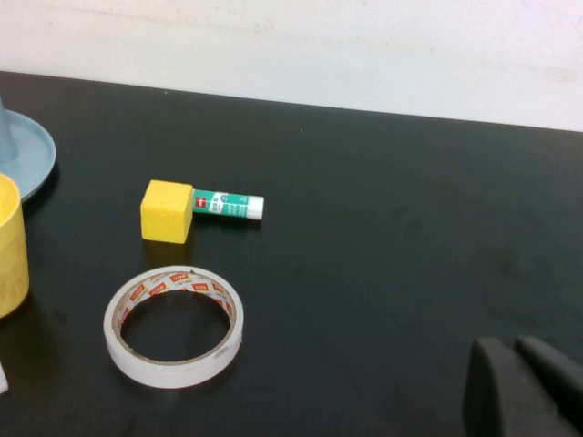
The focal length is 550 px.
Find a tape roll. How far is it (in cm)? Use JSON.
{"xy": [150, 372], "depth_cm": 35.1}
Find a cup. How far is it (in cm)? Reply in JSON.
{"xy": [15, 259], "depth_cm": 37.1}
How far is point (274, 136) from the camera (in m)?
0.610
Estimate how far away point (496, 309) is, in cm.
44.8
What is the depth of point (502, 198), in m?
0.568
